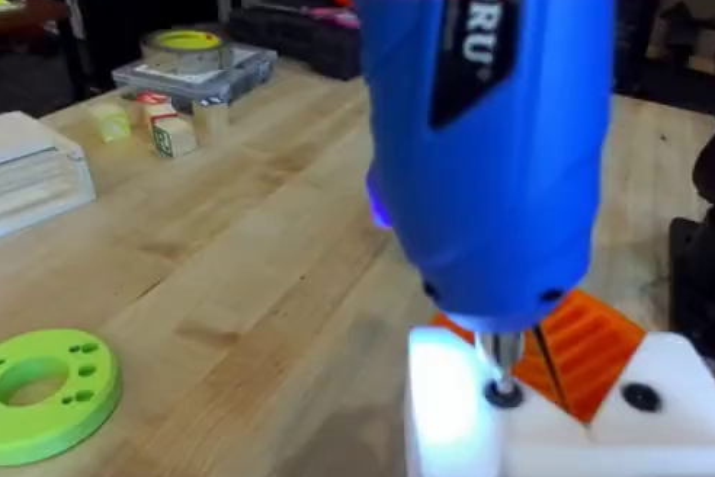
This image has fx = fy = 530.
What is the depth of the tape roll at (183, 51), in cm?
65.0
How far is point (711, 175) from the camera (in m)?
0.41
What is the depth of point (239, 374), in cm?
35.0
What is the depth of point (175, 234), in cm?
46.2
